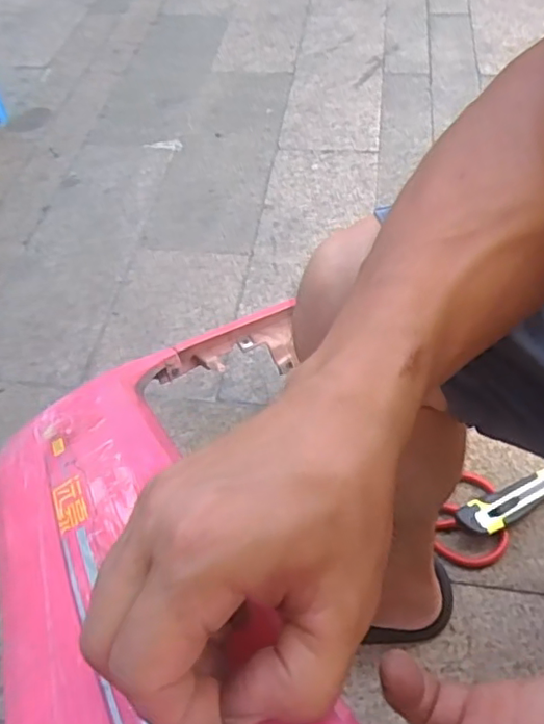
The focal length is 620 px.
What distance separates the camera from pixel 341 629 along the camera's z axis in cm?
19.2

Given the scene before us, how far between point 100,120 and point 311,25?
0.52 m

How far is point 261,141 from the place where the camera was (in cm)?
114.1

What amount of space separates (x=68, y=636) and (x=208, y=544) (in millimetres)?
116

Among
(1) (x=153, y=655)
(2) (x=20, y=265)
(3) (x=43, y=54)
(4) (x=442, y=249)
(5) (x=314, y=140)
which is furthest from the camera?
(3) (x=43, y=54)

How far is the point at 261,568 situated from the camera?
0.18 m

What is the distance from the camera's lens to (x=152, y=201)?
1.07 metres

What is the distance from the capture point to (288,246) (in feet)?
3.26

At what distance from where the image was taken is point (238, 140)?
1.15 metres

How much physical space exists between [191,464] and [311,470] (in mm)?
40

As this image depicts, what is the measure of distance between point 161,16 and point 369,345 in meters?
1.45

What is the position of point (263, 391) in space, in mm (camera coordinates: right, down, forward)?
(-11, 40, 844)

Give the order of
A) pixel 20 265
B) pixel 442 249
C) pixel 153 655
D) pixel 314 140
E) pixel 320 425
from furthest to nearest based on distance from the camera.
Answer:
pixel 314 140, pixel 20 265, pixel 442 249, pixel 320 425, pixel 153 655

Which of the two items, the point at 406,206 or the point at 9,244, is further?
the point at 9,244

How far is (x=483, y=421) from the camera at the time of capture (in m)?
0.38

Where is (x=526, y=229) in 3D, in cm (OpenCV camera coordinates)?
(10.5, -5.5, 25.8)

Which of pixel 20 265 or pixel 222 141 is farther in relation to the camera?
pixel 222 141

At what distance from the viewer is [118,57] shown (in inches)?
51.19

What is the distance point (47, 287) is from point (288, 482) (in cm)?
86.3

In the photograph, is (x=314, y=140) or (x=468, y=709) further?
(x=314, y=140)

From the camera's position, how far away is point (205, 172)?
1111mm

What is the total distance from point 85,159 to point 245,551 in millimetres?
1123

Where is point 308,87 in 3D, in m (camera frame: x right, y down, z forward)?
(0.075, -0.560, 1.252)
